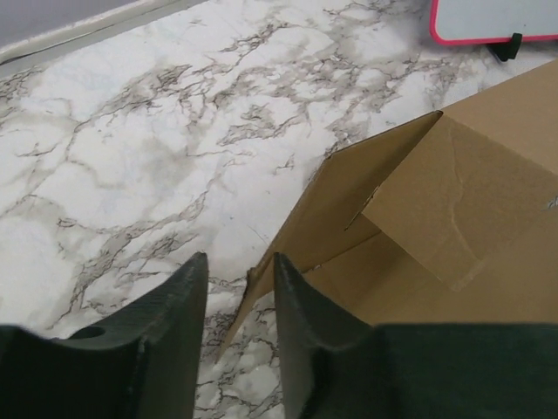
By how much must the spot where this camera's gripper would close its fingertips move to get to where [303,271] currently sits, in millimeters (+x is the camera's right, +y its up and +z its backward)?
(35, -30, -159)

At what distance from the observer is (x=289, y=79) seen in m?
0.414

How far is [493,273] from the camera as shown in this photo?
368 mm

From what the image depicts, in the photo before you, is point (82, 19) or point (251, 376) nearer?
point (251, 376)

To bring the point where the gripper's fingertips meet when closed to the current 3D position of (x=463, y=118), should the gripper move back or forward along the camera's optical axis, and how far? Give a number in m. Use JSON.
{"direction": "forward", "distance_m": 0.024}

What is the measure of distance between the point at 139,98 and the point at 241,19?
16.9cm

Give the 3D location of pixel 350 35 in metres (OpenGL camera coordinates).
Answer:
(0.088, 0.216, -0.475)

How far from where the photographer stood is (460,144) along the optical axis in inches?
6.62

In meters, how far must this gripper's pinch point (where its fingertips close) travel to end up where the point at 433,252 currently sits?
0.084

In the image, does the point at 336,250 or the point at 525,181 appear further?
the point at 336,250

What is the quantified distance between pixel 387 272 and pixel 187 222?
0.587ft

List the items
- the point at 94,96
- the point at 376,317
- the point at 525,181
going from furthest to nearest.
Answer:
the point at 94,96, the point at 376,317, the point at 525,181

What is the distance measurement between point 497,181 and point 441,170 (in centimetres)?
2.2

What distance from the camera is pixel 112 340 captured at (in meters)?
0.066

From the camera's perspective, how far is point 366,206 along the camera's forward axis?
189 millimetres

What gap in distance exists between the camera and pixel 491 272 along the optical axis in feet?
1.207

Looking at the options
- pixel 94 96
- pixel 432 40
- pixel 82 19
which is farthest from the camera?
pixel 432 40

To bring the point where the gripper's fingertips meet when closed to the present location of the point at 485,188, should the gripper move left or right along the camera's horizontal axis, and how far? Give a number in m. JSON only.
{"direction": "right", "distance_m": 0.100}

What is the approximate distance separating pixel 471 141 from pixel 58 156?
0.995 feet

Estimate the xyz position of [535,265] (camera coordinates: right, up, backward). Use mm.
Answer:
(254, -56, -385)

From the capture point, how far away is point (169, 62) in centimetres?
38.3

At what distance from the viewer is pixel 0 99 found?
0.316 m

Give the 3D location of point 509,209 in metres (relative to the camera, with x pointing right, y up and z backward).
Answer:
(0.090, 0.000, -0.152)

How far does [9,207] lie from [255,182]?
0.199 metres

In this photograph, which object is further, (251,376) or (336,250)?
(336,250)

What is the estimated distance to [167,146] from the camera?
1.112 ft

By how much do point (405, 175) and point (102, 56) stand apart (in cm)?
32.8
